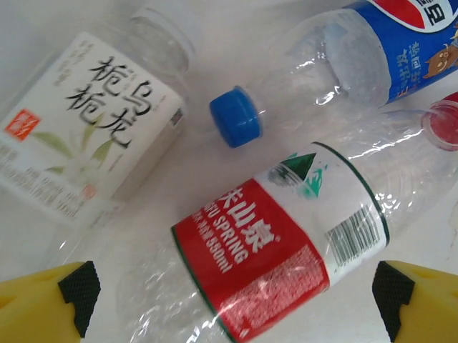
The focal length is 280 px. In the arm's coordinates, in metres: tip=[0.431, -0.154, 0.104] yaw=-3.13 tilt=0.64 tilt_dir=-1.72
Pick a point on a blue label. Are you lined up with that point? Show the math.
Blue label: pixel (416, 30)
Where the gripper would land if it went straight down: (226, 264)
Gap right in the image: about 0.102 m
Gap up in the image: about 0.118 m
Image right, in the arm's axes = (cos(yaw), sin(yaw)) = (cos(-3.13), sin(-3.13)) = (-1.000, -0.012)
Image up, in the arm's axes = (-sin(yaw), cos(yaw)) = (0.012, -1.000)
Move = gap right * image right + gap up * image up = 0.102 * (-1.000, -0.012) + 0.118 * (0.012, -1.000) = (-0.101, -0.119) m
Goal = tip + move = (0.431, -0.154) + (-0.101, -0.119) = (0.330, -0.273) m
Length of the move = sqrt((-0.101)^2 + (-0.119)^2) = 0.156 m
Lined up (within 0.02 m)? 0.156 >= 0.02, so no
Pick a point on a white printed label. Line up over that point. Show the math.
White printed label: pixel (79, 132)
Where the gripper would land if it went straight down: (226, 264)
Gap right in the image: about -0.067 m
Gap up in the image: about 0.059 m
Image right, in the arm's axes = (cos(yaw), sin(yaw)) = (cos(-3.13), sin(-3.13)) = (-1.000, -0.012)
Image up, in the arm's axes = (-sin(yaw), cos(yaw)) = (0.012, -1.000)
Move = gap right * image right + gap up * image up = -0.067 * (-1.000, -0.012) + 0.059 * (0.012, -1.000) = (0.068, -0.058) m
Goal = tip + move = (0.431, -0.154) + (0.068, -0.058) = (0.499, -0.212) m
Length of the move = sqrt(0.068^2 + (-0.058)^2) = 0.089 m
Lined up before moving (within 0.02 m)? 0.089 >= 0.02, so no
